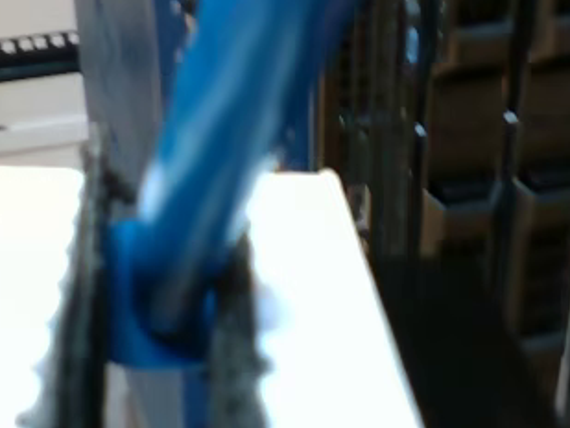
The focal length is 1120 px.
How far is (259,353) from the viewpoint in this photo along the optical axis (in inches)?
3.16

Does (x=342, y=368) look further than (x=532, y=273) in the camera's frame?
No

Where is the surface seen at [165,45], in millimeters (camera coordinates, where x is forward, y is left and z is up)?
(312, 33, 47)

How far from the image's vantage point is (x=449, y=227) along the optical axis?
377 millimetres

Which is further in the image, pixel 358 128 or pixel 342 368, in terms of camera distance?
pixel 358 128

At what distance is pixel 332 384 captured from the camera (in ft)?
0.25

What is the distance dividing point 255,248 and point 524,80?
27.5 centimetres

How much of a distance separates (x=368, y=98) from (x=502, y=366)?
272mm

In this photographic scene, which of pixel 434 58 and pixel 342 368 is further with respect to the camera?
pixel 434 58

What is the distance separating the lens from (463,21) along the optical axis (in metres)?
0.34

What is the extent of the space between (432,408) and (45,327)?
1.10 inches

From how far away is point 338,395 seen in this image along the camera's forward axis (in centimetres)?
7.6

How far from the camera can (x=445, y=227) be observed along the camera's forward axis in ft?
1.24

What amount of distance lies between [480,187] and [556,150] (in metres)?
0.03

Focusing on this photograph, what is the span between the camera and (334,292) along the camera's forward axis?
0.291 ft

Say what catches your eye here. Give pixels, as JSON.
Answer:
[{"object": "cable", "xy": [214, 82]}]

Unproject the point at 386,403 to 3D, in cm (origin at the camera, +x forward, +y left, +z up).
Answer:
(7.6, -0.7, -1.3)

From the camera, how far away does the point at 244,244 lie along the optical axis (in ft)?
0.31
